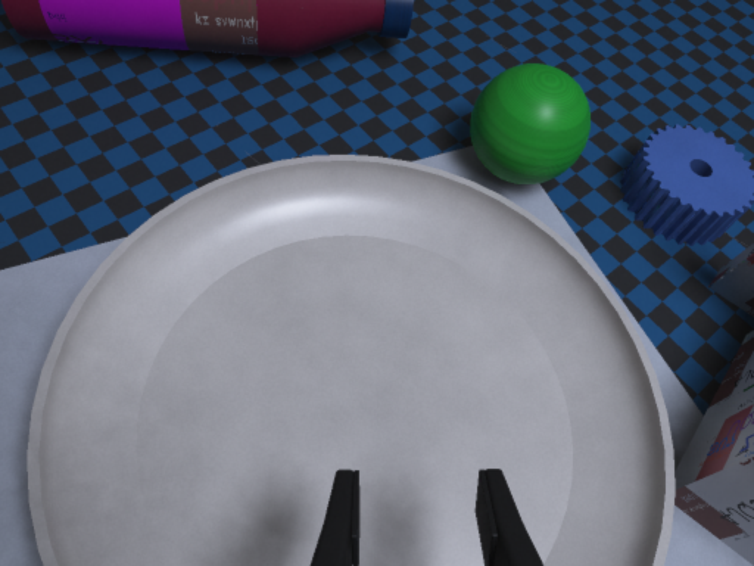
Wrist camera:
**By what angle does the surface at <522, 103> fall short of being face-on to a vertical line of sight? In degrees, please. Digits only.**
37

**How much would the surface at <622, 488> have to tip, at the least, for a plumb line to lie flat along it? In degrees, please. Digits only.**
57

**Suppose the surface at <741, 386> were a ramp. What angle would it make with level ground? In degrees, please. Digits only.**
90

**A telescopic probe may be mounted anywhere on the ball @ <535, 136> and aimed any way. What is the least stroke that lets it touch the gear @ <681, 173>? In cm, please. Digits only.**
2.8

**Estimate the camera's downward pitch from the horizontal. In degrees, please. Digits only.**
58

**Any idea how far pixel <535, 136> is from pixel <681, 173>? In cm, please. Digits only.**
7.6

